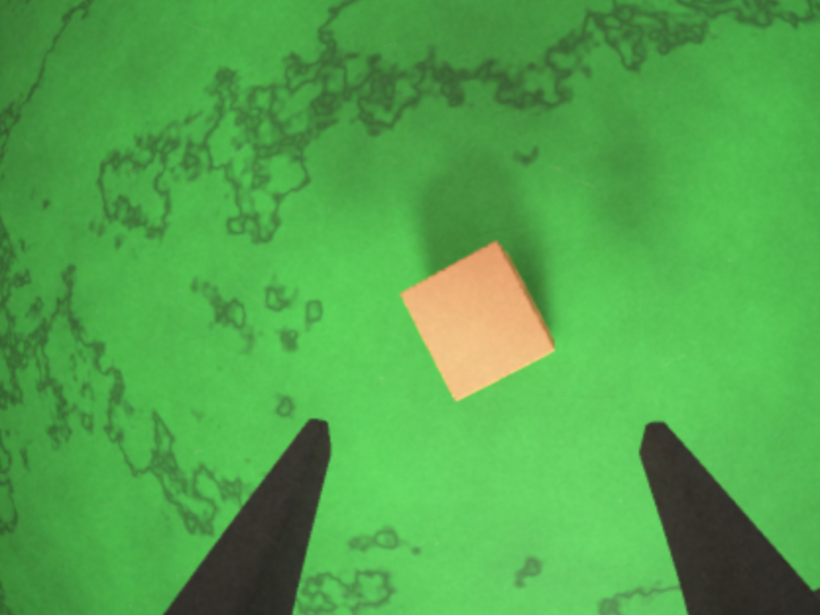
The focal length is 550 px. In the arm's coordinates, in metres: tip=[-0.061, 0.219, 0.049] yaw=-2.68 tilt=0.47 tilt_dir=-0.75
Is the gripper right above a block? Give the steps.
Block: at (478, 321)
Spot straight below the gripper: (512, 392)
Offset right in the picture ≈ -0.009 m
Offset up in the picture ≈ 0.034 m
Picture right, in the arm's axes = (cos(yaw), sin(yaw)) = (cos(-2.68), sin(-2.68)) = (-0.895, -0.445)
Picture up, in the arm's axes = (-sin(yaw), cos(yaw)) = (0.445, -0.895)
Move = offset right × picture right + offset up × picture up = -0.009 × (-0.895, -0.445) + 0.034 × (0.445, -0.895) = (0.023, -0.026) m
Target = tip + move = (-0.061, 0.219) + (0.023, -0.026) = (-0.038, 0.193) m
Length of the move = √(0.023² + (-0.026)²) = 0.035 m
Lined up (within 0.02 m)? 0.035 ≥ 0.02, so no
